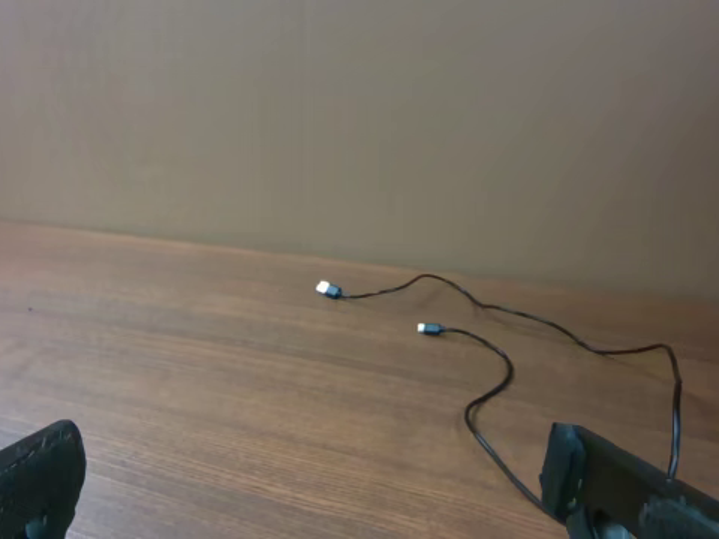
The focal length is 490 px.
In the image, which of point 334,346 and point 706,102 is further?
point 706,102

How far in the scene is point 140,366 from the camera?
42.2 cm

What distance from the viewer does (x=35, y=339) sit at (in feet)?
1.49

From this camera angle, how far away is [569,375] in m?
0.44

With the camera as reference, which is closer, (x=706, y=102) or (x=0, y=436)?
(x=0, y=436)

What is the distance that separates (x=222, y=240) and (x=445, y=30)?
15.71 inches

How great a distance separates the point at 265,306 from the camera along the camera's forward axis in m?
0.53

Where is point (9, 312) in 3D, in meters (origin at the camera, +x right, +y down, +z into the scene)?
(-0.380, 0.046, 0.496)

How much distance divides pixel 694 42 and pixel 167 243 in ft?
2.17

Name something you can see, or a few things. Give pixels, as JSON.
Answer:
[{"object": "looped cable", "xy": [608, 352]}]

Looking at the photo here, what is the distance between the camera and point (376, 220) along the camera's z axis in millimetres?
638

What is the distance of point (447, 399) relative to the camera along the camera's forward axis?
40.4cm

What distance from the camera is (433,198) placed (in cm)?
61.1

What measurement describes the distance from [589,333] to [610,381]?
0.08 metres

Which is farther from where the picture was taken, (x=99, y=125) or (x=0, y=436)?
(x=99, y=125)

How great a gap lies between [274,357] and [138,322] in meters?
0.16

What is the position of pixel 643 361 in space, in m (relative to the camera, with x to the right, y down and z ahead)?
(0.261, 0.085, 0.468)

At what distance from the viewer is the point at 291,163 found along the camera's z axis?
2.062 feet
